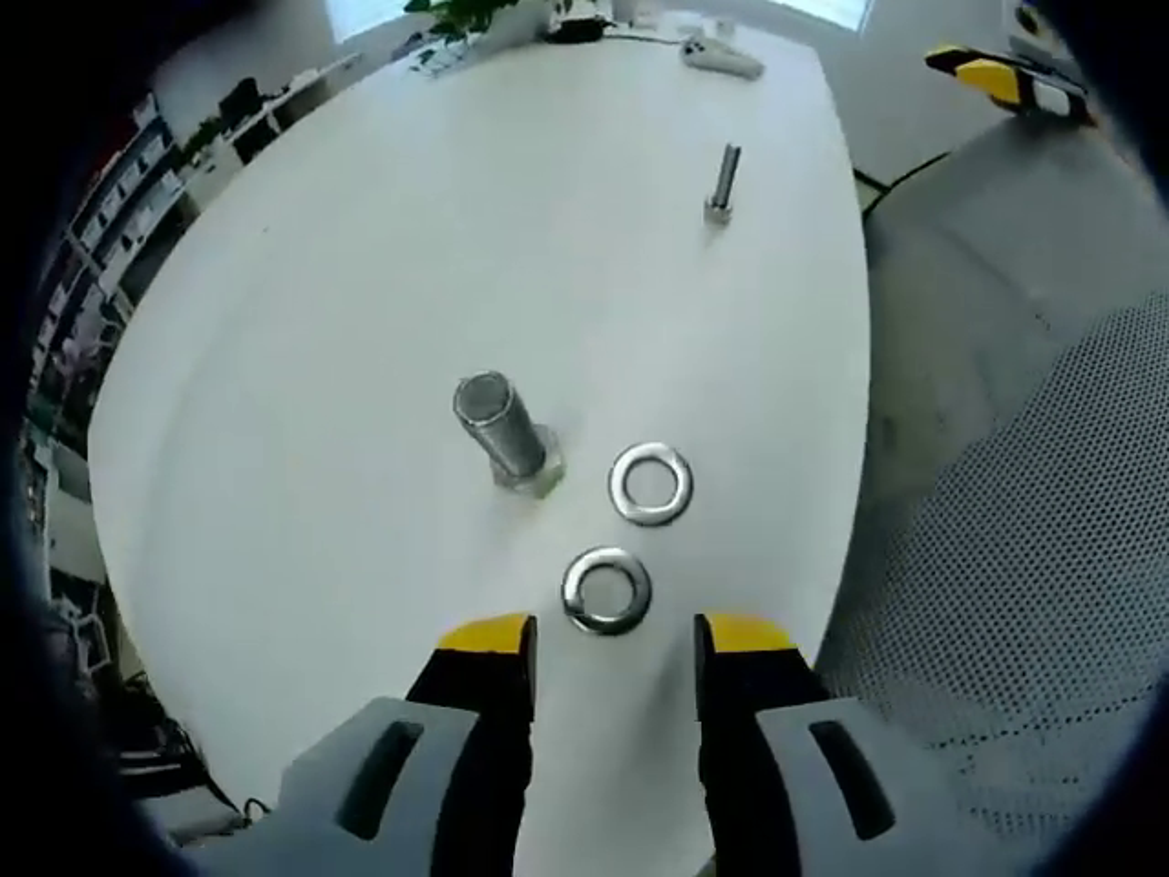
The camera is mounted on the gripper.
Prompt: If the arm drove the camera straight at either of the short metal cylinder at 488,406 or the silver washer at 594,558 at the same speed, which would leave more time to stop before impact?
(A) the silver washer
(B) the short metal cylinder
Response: (A) the silver washer

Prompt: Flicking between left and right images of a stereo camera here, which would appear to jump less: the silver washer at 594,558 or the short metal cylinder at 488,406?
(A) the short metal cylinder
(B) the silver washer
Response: (B) the silver washer

